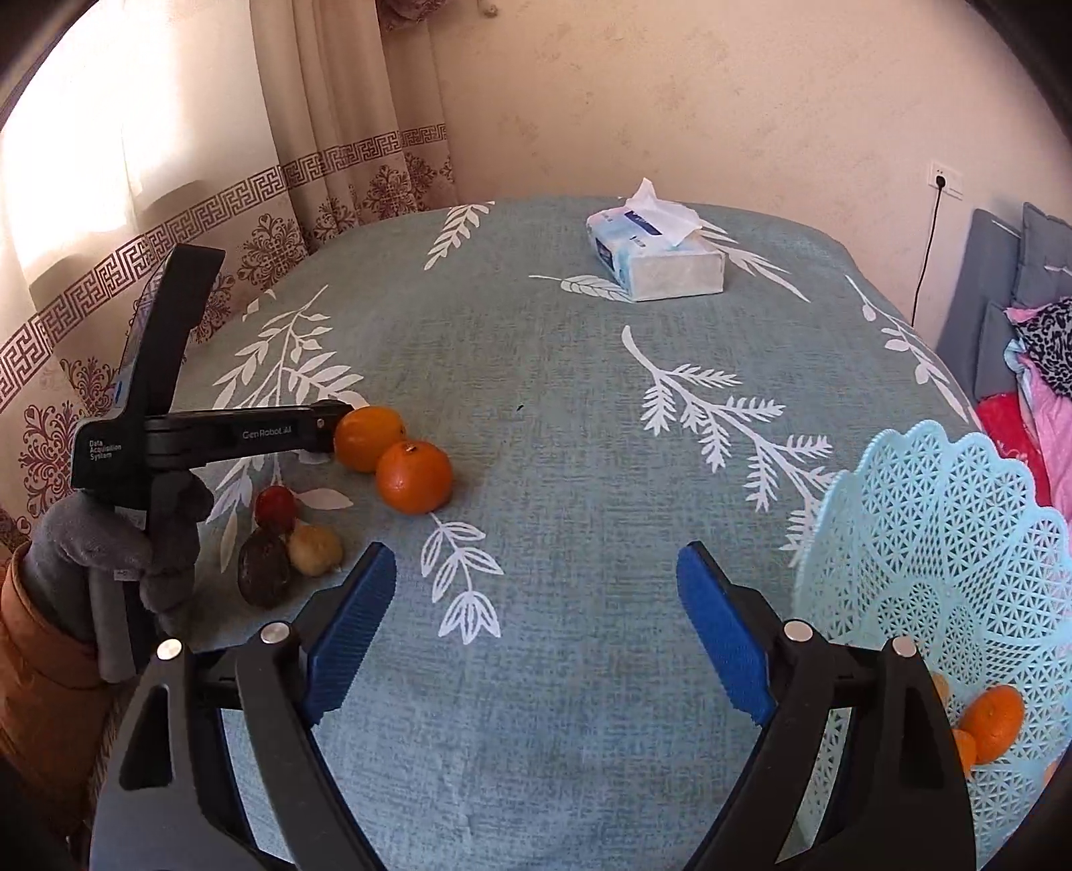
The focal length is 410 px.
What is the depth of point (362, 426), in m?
0.22
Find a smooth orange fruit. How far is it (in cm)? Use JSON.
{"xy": [415, 479], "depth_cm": 19.3}
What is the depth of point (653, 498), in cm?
19.8
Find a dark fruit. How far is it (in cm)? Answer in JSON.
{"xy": [262, 557], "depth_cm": 16.2}
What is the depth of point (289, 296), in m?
0.43
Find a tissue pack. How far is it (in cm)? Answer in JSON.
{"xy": [649, 267], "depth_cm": 30.4}
